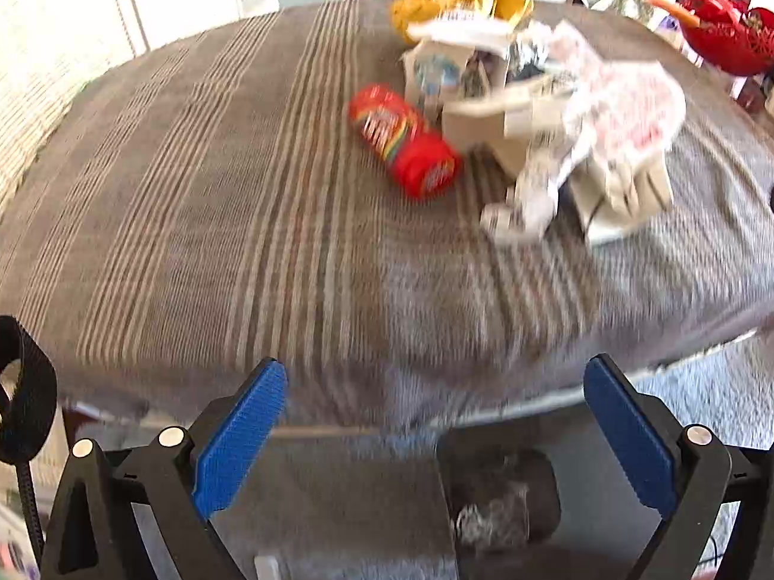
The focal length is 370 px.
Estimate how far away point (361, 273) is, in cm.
17.7
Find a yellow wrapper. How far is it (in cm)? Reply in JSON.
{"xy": [460, 0], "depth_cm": 25.3}
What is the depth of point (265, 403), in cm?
9.1
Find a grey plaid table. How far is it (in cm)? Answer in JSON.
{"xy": [198, 206], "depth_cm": 20.1}
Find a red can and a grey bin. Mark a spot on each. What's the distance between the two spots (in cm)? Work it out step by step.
Red can: pixel (403, 140), depth ≈ 19.8 cm
Grey bin: pixel (499, 522), depth ≈ 38.4 cm
Offset across the image ≈ 42.5 cm
Depth offset = 38.4 − 19.8 = 18.6 cm
Straight-line distance = √(offset across the image² + depth offset²) = √(42.5² + 18.6²) = 46.4 cm
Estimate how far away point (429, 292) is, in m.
0.173
